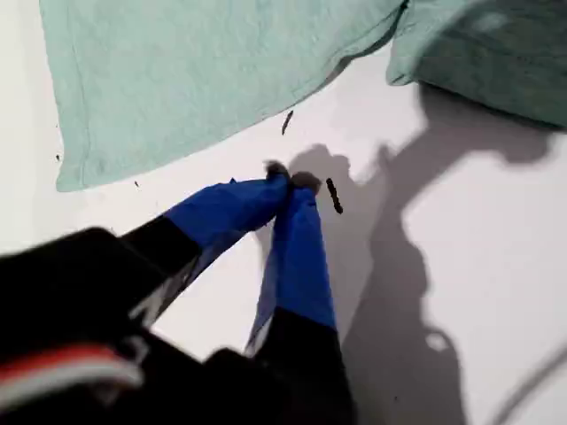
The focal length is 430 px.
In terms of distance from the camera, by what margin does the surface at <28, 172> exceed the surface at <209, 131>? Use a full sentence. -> Relative to the surface at <209, 131>, the surface at <28, 172> is further back by 3.0 inches.
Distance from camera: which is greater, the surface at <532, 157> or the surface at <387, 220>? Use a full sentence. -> Of the surface at <532, 157> and the surface at <387, 220>, the one sitting further away is the surface at <387, 220>.
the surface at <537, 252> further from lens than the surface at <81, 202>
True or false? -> false
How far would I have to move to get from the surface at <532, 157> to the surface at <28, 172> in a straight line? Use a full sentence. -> The real-world distance between the surface at <532, 157> and the surface at <28, 172> is approximately 11.4 inches.
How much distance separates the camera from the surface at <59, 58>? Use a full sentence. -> In this image, the depth of the surface at <59, 58> is roughly 10.2 inches.
